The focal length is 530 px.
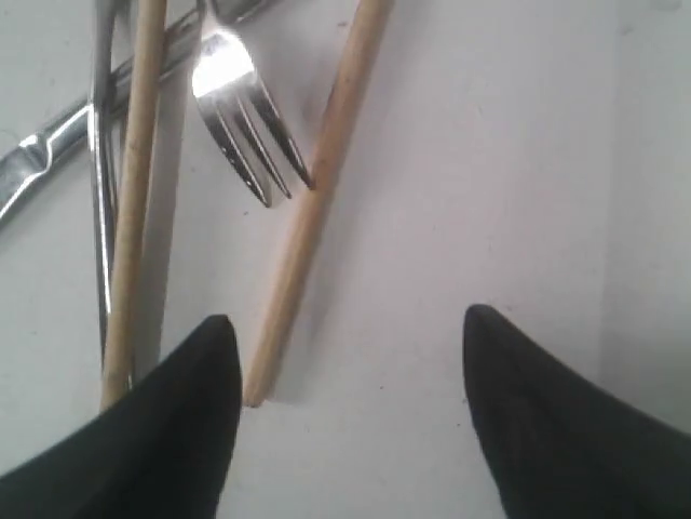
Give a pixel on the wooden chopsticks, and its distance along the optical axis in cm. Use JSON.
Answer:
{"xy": [313, 205], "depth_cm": 16.6}

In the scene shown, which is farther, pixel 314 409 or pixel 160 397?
pixel 314 409

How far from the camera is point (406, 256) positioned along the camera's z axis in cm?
16.9

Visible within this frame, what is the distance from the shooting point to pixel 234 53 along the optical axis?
16.1 centimetres

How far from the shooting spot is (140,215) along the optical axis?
158 mm

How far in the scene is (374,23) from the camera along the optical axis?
17.0 centimetres

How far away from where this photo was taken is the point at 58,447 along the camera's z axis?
0.075 metres

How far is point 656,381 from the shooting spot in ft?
0.555

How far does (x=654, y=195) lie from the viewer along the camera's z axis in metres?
0.169

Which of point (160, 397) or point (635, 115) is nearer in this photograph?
point (160, 397)

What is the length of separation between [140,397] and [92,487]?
26mm

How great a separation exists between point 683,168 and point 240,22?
0.480 ft

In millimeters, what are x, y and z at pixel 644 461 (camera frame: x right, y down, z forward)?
(36, 27, 65)

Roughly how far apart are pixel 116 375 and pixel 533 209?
137 millimetres

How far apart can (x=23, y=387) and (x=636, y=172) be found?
0.662 feet

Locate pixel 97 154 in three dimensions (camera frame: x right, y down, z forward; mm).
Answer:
(-74, -25, 161)

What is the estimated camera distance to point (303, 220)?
0.545 ft
